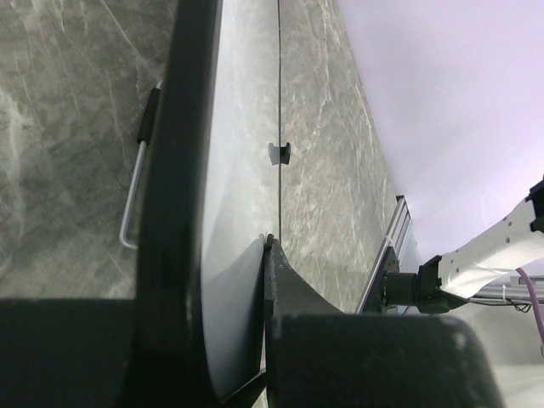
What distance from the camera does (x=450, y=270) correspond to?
0.53 meters

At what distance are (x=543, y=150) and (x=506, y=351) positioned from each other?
682 mm

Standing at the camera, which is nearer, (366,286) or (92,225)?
(92,225)

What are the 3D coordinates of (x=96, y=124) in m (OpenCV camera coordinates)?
(-0.129, -0.060, 0.244)

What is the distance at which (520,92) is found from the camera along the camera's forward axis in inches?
24.53

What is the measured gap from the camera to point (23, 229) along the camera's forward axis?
0.662 feet

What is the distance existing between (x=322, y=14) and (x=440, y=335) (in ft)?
2.15

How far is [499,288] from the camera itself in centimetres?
80.7

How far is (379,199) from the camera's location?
2.344ft

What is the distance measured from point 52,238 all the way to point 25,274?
2.6 cm

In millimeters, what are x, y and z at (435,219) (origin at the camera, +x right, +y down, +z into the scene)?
(423, 35, 849)

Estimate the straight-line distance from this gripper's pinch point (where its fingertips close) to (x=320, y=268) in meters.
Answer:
0.35

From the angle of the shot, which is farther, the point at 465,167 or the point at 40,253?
the point at 465,167

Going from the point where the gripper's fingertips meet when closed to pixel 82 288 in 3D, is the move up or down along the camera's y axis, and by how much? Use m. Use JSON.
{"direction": "down", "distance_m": 0.038}

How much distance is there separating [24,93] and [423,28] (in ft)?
2.25

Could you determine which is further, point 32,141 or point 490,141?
point 490,141

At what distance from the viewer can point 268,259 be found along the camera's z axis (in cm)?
11.4

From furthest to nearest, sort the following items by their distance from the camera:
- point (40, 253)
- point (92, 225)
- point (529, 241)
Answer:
point (529, 241), point (92, 225), point (40, 253)

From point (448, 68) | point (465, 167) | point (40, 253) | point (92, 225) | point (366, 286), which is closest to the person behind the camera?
point (40, 253)

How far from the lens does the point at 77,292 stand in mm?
222

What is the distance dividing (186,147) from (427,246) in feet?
3.15

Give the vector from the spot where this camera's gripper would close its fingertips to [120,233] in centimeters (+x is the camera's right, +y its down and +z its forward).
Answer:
(-10.8, 0.3, 10.1)

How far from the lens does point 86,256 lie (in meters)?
0.23

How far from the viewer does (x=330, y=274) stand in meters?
0.50

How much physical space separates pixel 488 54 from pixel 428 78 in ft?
0.35

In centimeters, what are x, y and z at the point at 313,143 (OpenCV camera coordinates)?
(6.4, -9.5, 50.3)

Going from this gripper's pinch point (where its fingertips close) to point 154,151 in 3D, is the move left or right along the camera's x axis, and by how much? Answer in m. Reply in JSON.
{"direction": "left", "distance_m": 0.017}
